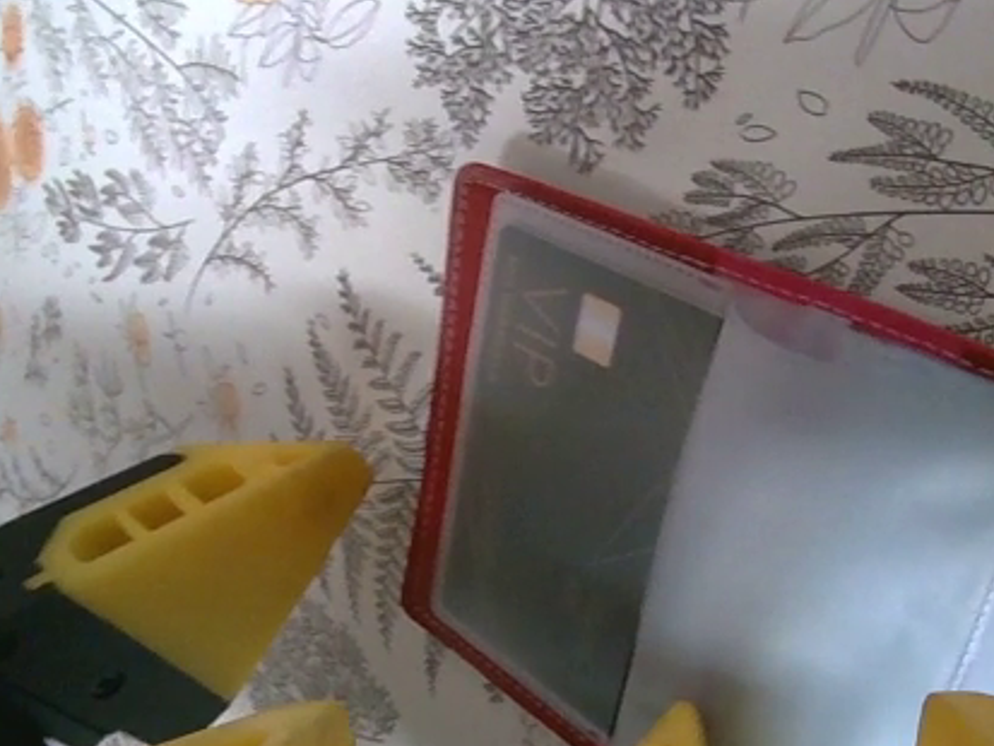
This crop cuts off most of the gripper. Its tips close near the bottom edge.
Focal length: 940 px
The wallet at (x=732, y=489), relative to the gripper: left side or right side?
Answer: right
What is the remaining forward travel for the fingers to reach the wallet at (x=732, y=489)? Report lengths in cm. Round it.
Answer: 6 cm
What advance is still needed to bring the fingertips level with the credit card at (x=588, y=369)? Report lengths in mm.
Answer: 82 mm
